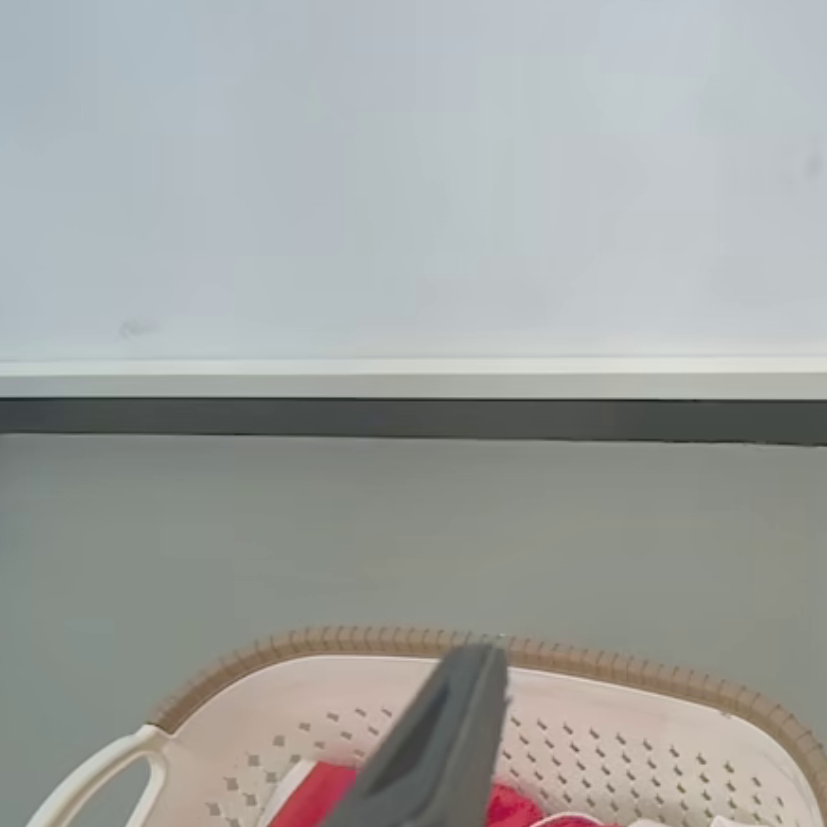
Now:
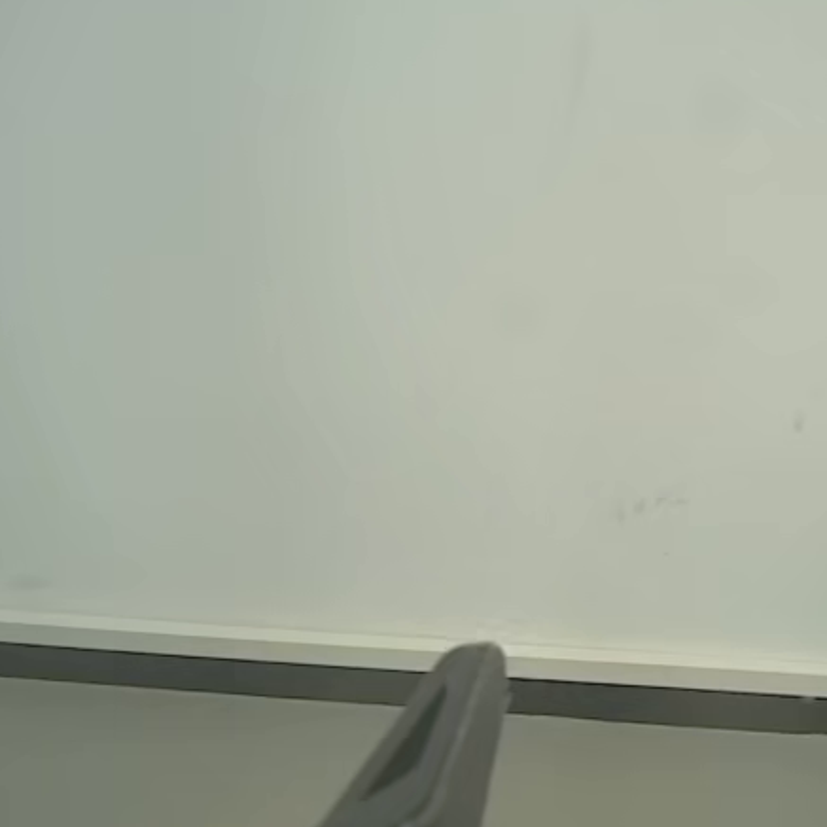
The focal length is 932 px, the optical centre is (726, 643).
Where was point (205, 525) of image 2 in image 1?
[302, 231]
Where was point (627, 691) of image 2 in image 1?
out of view
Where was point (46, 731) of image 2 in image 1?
[192, 494]
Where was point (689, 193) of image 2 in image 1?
out of view
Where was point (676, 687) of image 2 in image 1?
out of view
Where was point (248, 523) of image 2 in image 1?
[351, 223]
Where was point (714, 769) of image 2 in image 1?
out of view
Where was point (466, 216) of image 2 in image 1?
out of view
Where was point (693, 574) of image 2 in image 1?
out of view
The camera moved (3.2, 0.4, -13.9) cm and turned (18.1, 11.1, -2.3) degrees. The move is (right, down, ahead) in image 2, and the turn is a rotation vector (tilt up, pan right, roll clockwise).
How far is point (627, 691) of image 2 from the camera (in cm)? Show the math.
Same point in image 1: out of view, so can't triangulate
Depth by eye ~ 75.9 cm
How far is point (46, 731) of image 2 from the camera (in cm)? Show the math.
Same point in image 1: (192, 494)
Lens distortion: too large to triangulate
Depth by eye ~ 72.8 cm
